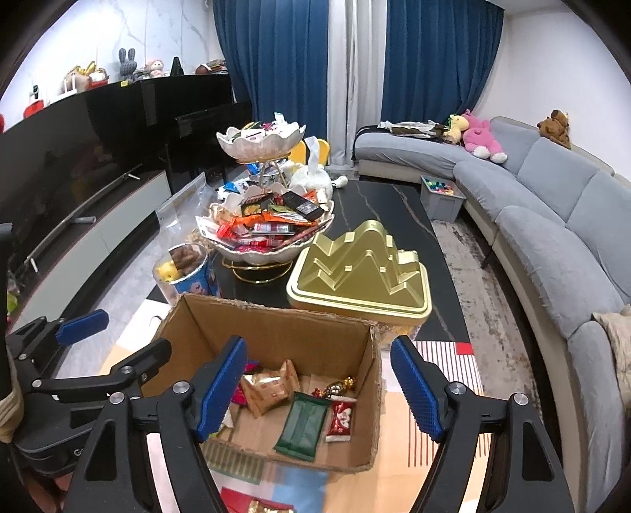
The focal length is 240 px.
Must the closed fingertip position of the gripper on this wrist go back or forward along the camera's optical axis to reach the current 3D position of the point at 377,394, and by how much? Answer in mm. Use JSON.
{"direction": "forward", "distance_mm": 54}

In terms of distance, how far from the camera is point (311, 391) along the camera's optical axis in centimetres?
31.6

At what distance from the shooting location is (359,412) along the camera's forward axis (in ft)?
0.821

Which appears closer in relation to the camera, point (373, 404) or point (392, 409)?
point (373, 404)

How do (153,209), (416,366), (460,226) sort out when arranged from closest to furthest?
(416,366) < (153,209) < (460,226)

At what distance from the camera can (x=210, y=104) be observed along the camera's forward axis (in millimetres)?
1792

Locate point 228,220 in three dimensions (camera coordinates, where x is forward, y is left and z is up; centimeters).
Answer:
(47.5, 19.0, 10.8)

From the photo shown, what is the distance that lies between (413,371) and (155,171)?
1859 mm

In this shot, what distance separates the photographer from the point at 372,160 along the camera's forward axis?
162.8 cm

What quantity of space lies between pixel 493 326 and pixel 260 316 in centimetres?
103.4

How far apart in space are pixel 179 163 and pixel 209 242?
1549 mm

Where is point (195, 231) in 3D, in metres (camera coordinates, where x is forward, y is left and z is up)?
(0.498, 0.283, 0.094)

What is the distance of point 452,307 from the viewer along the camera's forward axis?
0.446 metres

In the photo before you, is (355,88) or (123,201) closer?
(123,201)

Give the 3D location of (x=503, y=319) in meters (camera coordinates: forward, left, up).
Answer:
(0.872, -0.848, -0.219)

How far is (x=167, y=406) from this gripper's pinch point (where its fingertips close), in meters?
0.086

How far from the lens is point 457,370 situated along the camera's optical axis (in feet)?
1.121

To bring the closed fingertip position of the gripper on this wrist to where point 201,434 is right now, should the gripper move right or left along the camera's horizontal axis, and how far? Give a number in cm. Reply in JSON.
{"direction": "left", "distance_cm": 3.9}

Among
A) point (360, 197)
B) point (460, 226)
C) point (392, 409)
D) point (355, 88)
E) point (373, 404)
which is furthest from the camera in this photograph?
point (355, 88)

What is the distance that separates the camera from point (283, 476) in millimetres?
231

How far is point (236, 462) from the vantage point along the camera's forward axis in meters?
0.239

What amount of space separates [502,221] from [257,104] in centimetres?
240.0

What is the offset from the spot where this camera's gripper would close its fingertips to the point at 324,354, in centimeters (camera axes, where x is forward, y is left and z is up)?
(16.2, -0.5, -6.7)

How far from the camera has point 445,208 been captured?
1.420 meters

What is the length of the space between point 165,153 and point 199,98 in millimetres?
821

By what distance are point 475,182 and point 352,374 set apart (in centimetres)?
139.8
